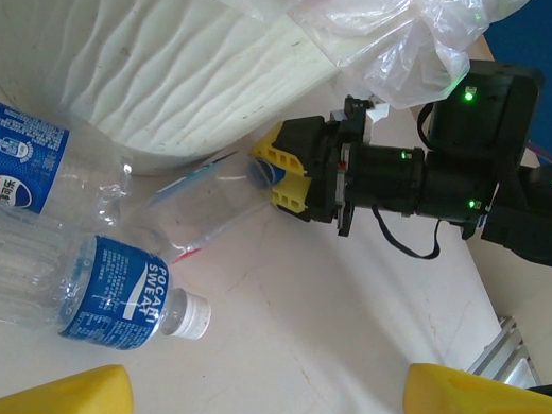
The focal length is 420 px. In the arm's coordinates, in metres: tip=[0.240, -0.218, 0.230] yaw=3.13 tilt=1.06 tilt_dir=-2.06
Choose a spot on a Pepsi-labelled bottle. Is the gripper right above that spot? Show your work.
Pepsi-labelled bottle: pixel (16, 157)
Going straight down, the gripper lands at: (38, 411)
Gap right in the picture ≈ -0.049 m
Gap up in the picture ≈ 0.126 m
Picture right, in the arm's axes = (cos(yaw), sin(yaw)) = (cos(3.13), sin(3.13)) = (-1.000, 0.012)
Picture up, in the arm's axes = (-sin(yaw), cos(yaw)) = (-0.012, -1.000)
Move = gap right × picture right + gap up × picture up = -0.049 × (-1.000, 0.012) + 0.126 × (-0.012, -1.000) = (0.047, -0.127) m
Goal = tip + move = (0.240, -0.218) + (0.047, -0.127) = (0.287, -0.345) m
Length of the move = √(0.047² + (-0.127)²) = 0.135 m
Lined up (within 0.02 m)? 0.135 ≥ 0.02, so no
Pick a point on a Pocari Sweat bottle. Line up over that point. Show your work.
Pocari Sweat bottle: pixel (80, 289)
Going straight down, the gripper lands at: (38, 411)
Gap right in the picture ≈ -0.005 m (as if seen from straight overhead; perspective puts the point's pixel right of the landing spot)
Gap up in the picture ≈ 0.060 m
Picture right, in the arm's axes = (cos(yaw), sin(yaw)) = (cos(3.13), sin(3.13)) = (-1.000, 0.012)
Picture up, in the arm's axes = (-sin(yaw), cos(yaw)) = (-0.012, -1.000)
Move = gap right × picture right + gap up × picture up = -0.005 × (-1.000, 0.012) + 0.060 × (-0.012, -1.000) = (0.004, -0.060) m
Goal = tip + move = (0.240, -0.218) + (0.004, -0.060) = (0.244, -0.278) m
Length of the move = √(0.004² + (-0.060)²) = 0.060 m
Lined up already (within 0.02 m)? 0.060 ≥ 0.02, so no
